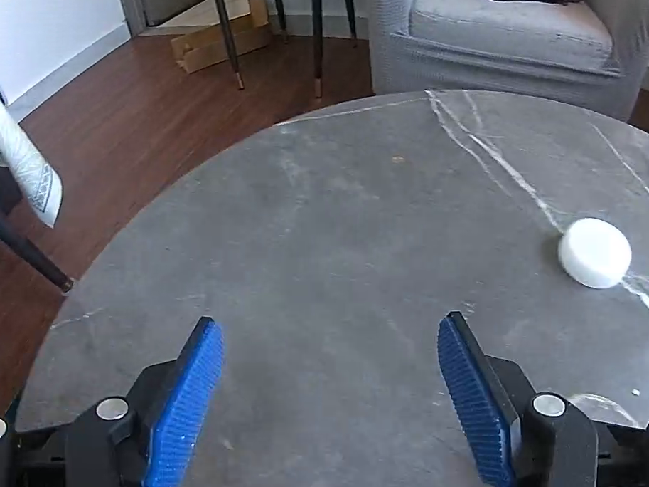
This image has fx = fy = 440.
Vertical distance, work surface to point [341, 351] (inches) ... 0
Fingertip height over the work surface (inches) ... 2
